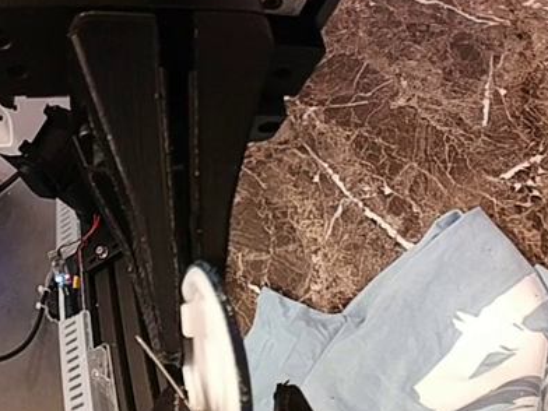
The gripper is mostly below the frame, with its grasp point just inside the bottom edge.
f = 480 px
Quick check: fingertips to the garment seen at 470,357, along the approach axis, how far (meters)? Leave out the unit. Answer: 0.098
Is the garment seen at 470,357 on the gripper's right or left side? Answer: right
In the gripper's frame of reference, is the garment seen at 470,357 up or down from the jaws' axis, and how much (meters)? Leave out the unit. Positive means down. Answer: 0.110
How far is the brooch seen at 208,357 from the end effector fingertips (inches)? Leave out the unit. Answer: 0.6
